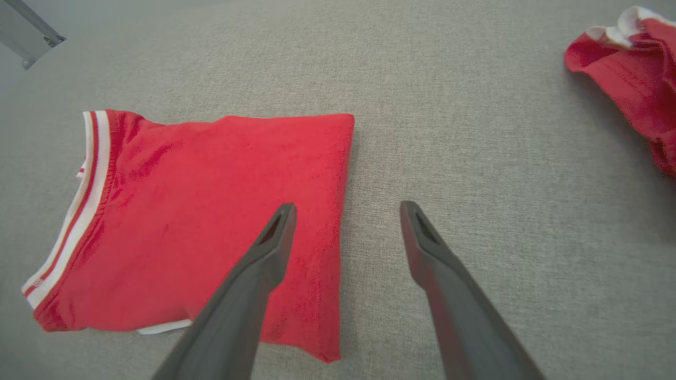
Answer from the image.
Prompt: What's nearer the camera in this picture, the surface at 529,86 or the surface at 263,97? Use a full sentence.
Response: Comparing the surface at 529,86 with the surface at 263,97, the nearer to the camera is the surface at 529,86.

Prompt: In the actual world, the garment at 210,210 is how far from the surface at 318,158? Use a full sentence.
Response: Taking depth into account, the garment at 210,210 and the surface at 318,158 are 8.1 centimeters apart.

Prompt: What's the depth to the surface at 195,138? Use a full sentence.
Response: Along the camera's viewing axis, the surface at 195,138 is 20.1 centimeters out.

